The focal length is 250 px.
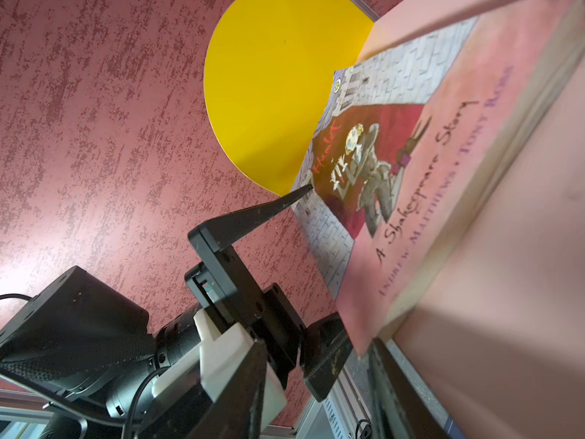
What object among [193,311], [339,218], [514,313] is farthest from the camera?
[193,311]

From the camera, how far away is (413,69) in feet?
0.397

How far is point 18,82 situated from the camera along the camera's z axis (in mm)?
459

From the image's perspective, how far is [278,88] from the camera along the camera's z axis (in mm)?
255

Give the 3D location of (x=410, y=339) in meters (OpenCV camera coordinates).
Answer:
(0.044, 0.041, 0.090)

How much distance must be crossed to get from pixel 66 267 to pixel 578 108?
0.730 meters

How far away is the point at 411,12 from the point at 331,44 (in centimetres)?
8.9

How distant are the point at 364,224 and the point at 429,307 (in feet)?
0.173

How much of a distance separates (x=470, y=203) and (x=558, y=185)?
22 mm

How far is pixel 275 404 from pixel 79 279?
154 mm

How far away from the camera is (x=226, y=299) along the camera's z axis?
17.1 cm

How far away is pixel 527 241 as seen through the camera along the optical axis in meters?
0.065

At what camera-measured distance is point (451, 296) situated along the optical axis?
0.080 m

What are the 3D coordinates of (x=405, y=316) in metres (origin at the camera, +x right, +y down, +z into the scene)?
(0.044, 0.035, 0.095)

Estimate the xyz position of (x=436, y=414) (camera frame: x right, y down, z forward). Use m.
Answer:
(0.043, 0.054, 0.073)

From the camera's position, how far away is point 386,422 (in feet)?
0.249

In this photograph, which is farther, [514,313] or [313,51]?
[313,51]

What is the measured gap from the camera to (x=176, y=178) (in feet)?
1.799

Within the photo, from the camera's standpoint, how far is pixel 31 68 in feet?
1.500

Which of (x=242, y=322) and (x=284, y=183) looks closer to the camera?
(x=242, y=322)

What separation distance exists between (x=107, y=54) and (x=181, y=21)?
14.3 cm

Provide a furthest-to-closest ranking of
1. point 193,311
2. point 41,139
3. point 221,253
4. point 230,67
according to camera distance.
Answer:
point 41,139
point 230,67
point 193,311
point 221,253

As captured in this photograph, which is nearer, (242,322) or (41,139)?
(242,322)
